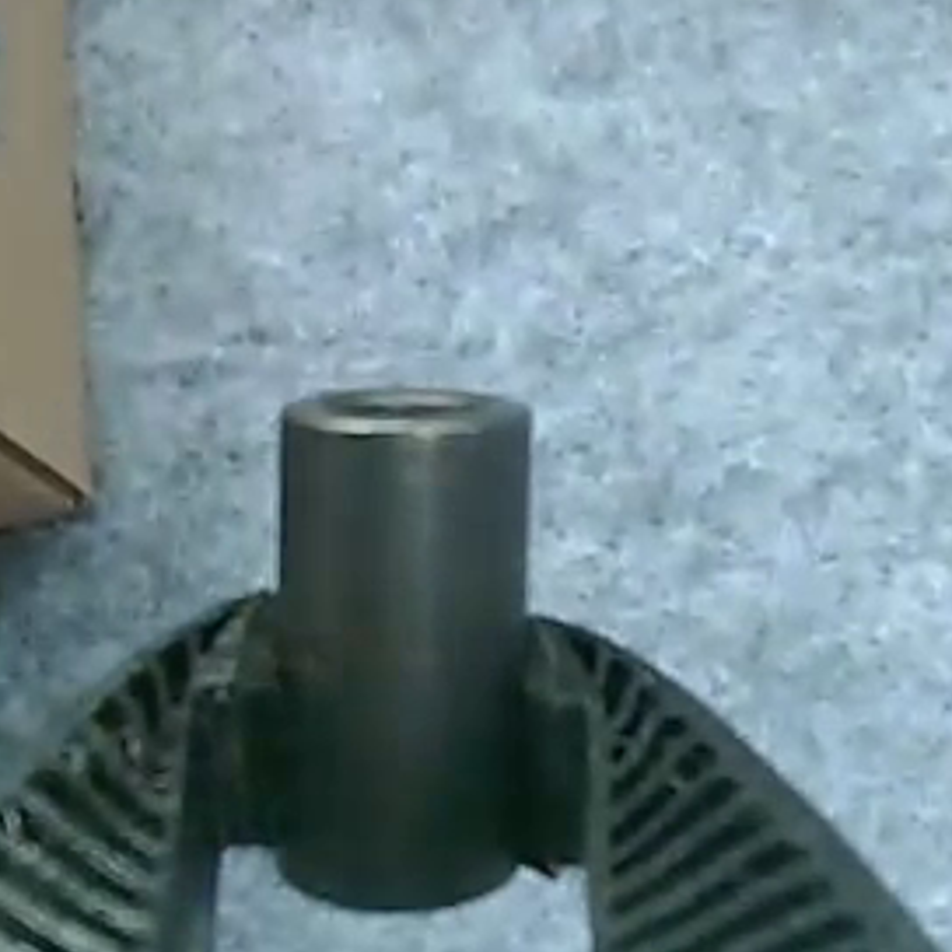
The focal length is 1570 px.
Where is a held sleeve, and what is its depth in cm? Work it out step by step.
Pixel: (400, 621)
Endpoints: (270, 648), (526, 652)
Size in pixels = √((526 - 270)² + (652 - 648)²) = 256 px
Real size ≈ 1.8 cm
Distance from the camera = focal length · real size / size in pixels = 1570 · 1.8 / 256 = 11.0 cm
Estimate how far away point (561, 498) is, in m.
0.17
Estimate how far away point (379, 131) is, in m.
0.19
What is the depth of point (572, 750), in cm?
11.0
